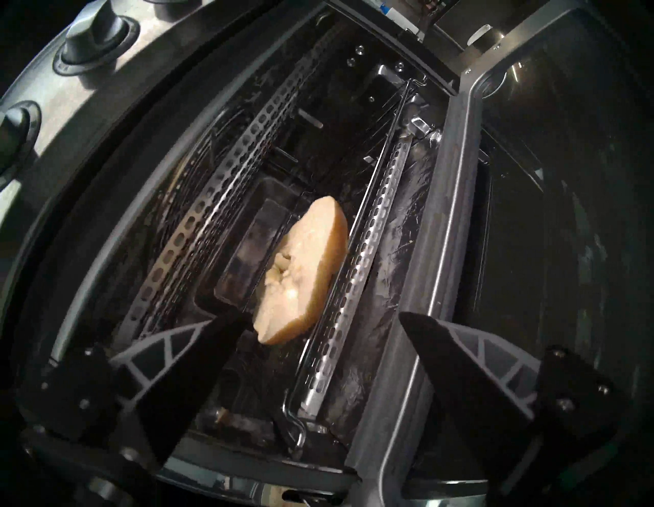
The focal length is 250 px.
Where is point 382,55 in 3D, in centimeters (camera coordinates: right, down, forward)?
(5.6, -19.2, 21.9)

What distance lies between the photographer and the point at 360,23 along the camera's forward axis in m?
0.20

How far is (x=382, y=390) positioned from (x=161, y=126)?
0.17 metres

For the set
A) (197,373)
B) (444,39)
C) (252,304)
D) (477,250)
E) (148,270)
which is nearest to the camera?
(197,373)

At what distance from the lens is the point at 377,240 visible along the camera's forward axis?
9.39 inches

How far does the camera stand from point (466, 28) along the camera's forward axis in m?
0.82

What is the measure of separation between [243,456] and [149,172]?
13.7 centimetres

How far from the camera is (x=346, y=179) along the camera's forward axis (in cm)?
40.0

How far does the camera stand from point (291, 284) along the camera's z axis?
127mm

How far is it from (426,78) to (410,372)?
0.856 feet

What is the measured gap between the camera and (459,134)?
189mm

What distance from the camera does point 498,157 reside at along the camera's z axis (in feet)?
0.82

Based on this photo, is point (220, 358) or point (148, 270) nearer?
point (220, 358)

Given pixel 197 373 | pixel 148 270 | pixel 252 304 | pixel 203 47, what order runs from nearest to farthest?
pixel 197 373 < pixel 203 47 < pixel 148 270 < pixel 252 304

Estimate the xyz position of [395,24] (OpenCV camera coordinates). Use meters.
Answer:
(0.072, -0.234, 0.218)

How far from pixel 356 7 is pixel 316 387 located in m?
0.35

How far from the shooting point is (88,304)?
3.50 inches

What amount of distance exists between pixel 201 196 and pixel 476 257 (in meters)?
0.22

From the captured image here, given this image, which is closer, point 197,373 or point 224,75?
point 197,373

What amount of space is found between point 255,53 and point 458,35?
48.47 inches

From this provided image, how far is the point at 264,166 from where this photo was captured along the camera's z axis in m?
0.43

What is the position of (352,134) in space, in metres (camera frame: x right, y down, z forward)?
(0.036, -0.156, 0.321)

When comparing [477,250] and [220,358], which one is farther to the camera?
[477,250]
